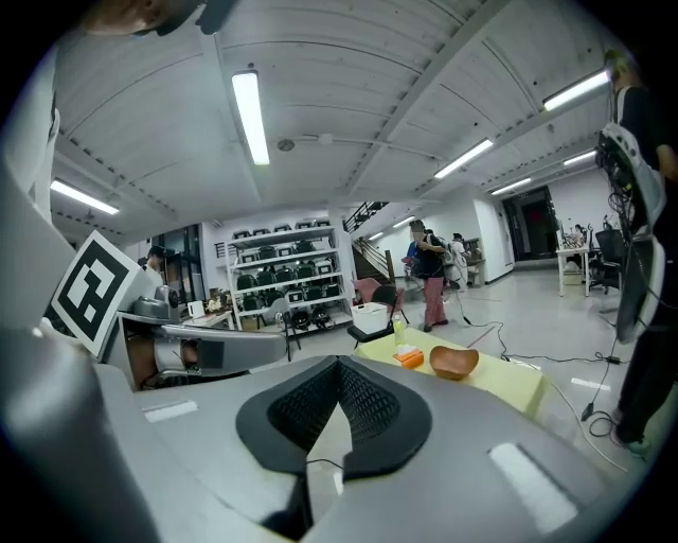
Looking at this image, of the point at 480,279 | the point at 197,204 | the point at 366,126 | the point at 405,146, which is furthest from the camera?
the point at 480,279

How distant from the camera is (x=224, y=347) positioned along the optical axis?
95mm

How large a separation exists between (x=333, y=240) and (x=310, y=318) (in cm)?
160.1

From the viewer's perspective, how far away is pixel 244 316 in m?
2.407

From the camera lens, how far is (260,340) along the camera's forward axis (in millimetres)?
114

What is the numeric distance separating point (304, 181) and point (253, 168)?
102.9 centimetres

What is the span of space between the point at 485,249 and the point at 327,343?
4.553 metres

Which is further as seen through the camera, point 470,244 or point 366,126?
point 470,244

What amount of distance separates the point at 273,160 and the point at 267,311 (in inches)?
90.82

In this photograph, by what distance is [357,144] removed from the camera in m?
2.041

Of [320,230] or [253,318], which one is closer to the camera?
[253,318]

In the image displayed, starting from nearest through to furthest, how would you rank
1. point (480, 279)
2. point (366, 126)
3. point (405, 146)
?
1. point (366, 126)
2. point (405, 146)
3. point (480, 279)

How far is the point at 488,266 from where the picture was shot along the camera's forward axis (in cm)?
338.3

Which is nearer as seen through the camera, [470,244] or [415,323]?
[415,323]

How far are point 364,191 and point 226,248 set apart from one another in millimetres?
3188

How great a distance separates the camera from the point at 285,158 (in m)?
2.075

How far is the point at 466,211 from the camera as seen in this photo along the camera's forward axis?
362.2 cm

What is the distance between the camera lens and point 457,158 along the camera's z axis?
1884 millimetres

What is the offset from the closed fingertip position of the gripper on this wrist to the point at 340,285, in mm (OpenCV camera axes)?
(21, 170, 3216)

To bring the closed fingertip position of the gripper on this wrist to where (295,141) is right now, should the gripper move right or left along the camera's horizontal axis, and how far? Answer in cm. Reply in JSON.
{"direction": "left", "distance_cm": 60.7}

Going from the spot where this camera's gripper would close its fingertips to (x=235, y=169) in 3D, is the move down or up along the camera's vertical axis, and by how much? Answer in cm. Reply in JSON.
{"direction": "up", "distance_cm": 170.4}

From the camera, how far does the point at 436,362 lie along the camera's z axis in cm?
67.1

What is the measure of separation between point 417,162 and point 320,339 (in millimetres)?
3753

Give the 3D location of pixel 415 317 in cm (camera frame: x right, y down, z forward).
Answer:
(132.5, 74.1, 259.8)

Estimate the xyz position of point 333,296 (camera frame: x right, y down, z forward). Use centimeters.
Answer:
(-11.8, 37.3, 278.5)

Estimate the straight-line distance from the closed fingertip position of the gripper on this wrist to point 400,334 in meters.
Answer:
1.011

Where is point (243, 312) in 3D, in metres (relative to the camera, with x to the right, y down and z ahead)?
(-1.578, 0.606, 2.348)
